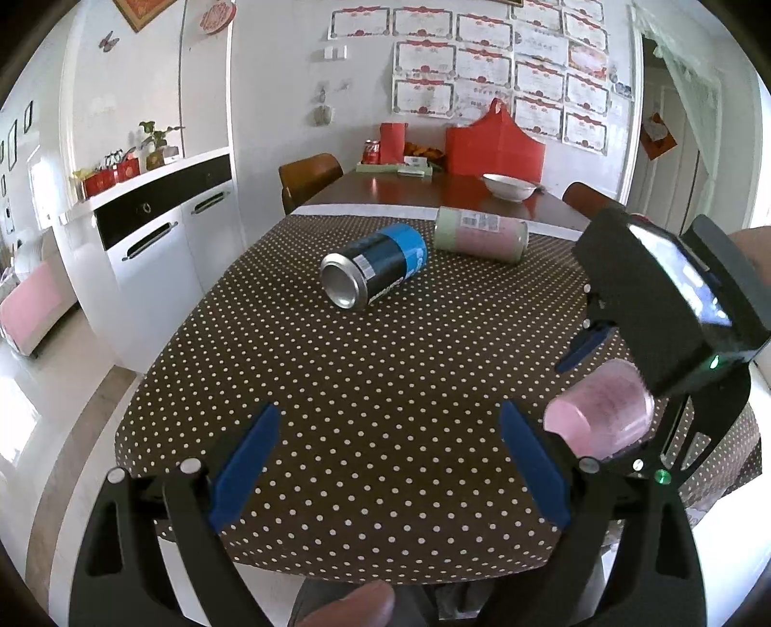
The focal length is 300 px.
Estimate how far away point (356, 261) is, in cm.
27.7
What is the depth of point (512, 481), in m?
0.169
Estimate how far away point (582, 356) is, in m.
0.183
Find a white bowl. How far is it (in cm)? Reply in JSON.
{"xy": [507, 188], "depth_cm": 76.6}
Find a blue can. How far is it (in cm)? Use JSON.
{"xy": [360, 273], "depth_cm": 27.4}
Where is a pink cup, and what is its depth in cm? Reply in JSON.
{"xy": [603, 414], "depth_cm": 14.2}
